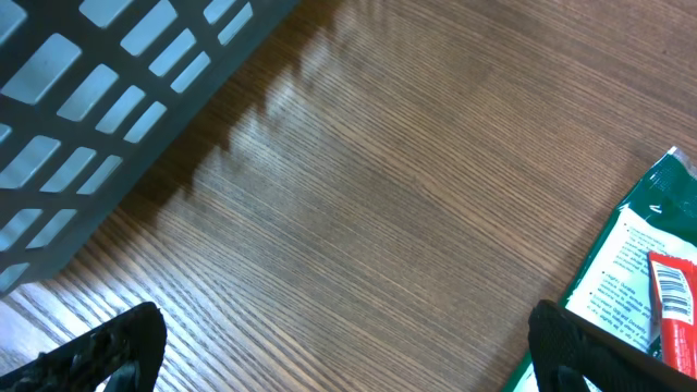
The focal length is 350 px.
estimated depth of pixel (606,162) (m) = 0.230
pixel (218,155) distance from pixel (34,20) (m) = 0.129
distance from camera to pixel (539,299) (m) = 0.219
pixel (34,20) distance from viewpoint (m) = 0.116
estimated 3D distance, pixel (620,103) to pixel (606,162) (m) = 0.043
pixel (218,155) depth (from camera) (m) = 0.240
